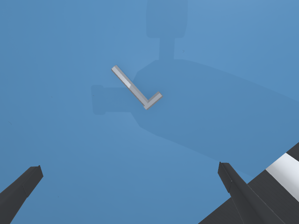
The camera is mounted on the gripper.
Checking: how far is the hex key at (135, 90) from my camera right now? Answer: 19.7 cm
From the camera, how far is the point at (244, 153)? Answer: 21.6 cm
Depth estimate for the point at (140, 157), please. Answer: 22.6 cm
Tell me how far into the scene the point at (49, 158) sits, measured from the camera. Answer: 23.4 cm
